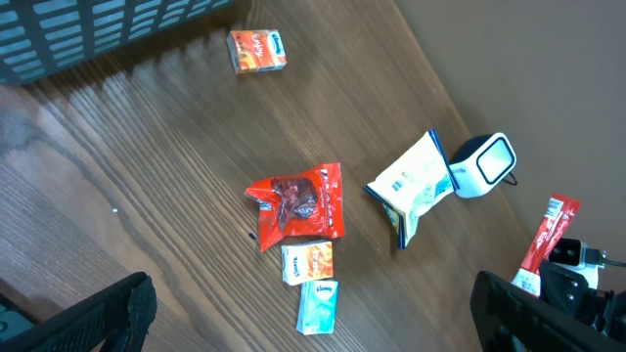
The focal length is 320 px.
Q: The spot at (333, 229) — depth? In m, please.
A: 0.484 m
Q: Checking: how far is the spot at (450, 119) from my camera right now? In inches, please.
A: 27.1 in
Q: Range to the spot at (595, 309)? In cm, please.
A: 40.7 cm
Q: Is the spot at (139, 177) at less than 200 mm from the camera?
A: no
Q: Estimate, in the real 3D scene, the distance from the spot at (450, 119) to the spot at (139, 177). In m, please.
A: 0.607 m
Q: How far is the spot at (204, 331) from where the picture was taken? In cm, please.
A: 39.3 cm
